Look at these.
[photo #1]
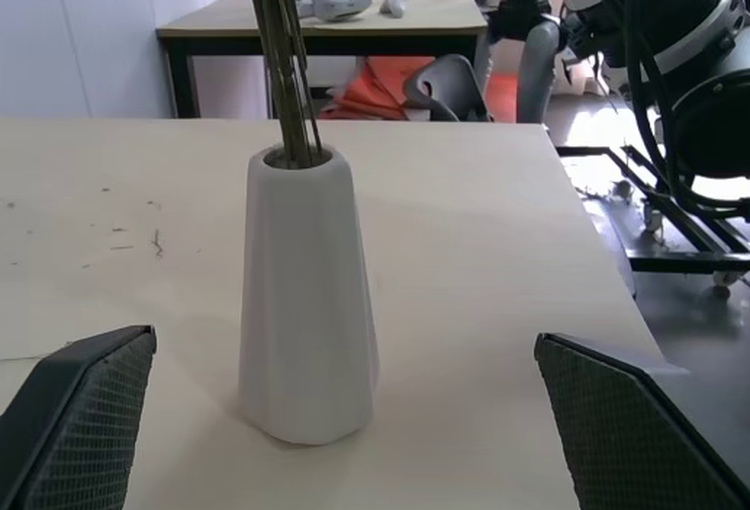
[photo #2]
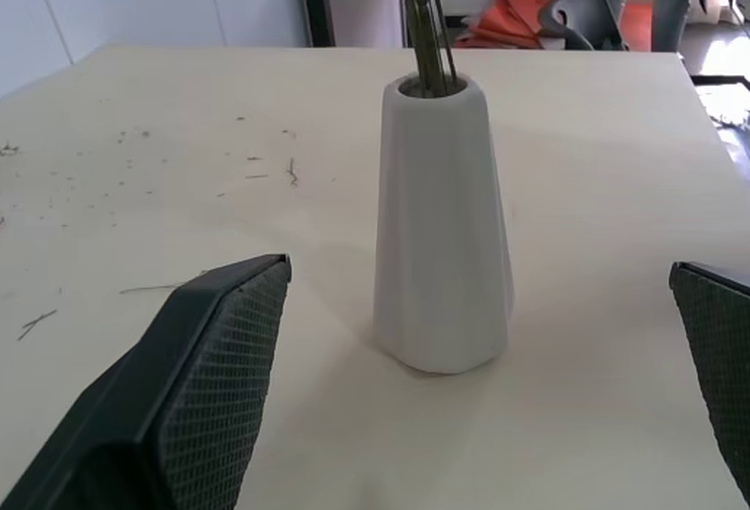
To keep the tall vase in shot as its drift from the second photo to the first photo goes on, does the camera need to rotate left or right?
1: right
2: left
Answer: 2: left
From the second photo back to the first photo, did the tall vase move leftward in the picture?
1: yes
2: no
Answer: 1: yes
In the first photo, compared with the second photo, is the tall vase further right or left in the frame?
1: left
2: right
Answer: 1: left
